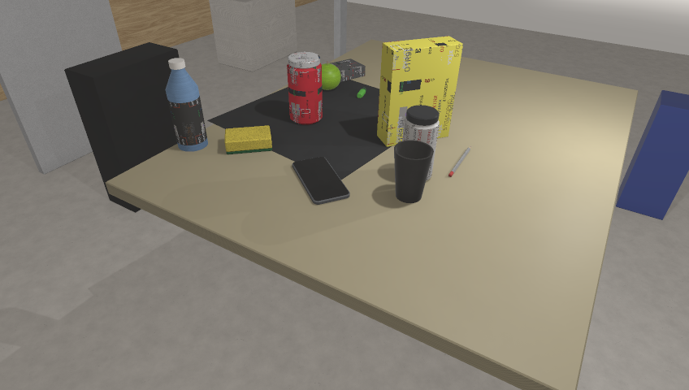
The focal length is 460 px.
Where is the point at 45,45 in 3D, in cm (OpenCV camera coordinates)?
(-151.2, -75.9, 233.9)

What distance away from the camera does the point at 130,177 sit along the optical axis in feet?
2.965

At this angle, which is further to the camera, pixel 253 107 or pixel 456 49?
pixel 253 107

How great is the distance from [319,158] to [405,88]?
8.93 inches

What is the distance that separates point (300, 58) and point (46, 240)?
1729 millimetres

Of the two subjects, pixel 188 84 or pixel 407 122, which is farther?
pixel 188 84

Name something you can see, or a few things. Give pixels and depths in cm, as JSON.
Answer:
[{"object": "sponge", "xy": [248, 140], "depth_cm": 97.0}, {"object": "phone", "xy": [320, 180], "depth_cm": 88.8}, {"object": "cup", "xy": [411, 169], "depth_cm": 79.4}, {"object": "bottle", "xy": [185, 108], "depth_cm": 93.2}]

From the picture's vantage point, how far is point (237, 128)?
1.010m

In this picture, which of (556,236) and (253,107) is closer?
(556,236)

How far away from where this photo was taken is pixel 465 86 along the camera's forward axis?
1302mm

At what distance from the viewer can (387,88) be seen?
950 millimetres

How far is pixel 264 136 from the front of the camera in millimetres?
981

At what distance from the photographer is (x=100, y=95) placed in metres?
1.920

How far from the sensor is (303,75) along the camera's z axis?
1020mm

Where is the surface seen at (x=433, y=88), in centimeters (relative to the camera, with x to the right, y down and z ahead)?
(18.7, -22.4, 97.0)

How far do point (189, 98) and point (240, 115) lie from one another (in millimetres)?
213

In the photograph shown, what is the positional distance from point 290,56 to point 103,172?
1600 millimetres

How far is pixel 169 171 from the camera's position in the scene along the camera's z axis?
0.925 m
